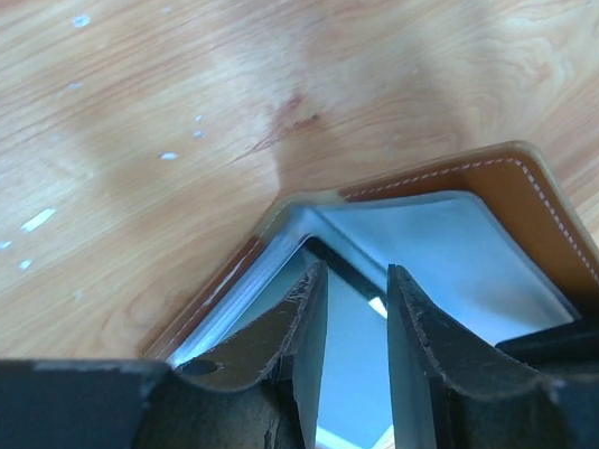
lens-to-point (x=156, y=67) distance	13.9 centimeters.
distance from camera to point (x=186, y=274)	16.0 centimeters.
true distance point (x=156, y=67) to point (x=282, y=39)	3.8 centimeters.
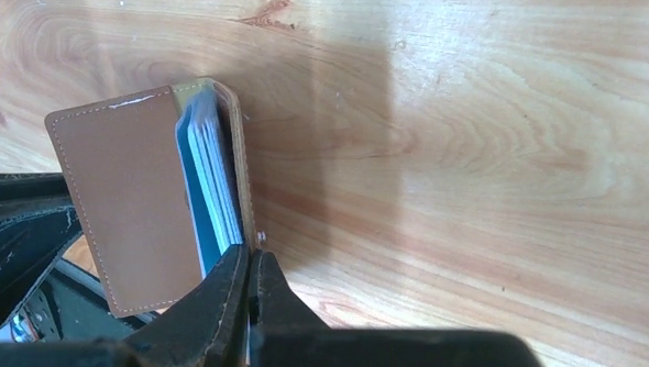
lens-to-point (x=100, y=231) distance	20.6 centimeters.
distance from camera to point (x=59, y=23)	23.9 centimeters.
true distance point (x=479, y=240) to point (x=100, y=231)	16.0 centimeters.
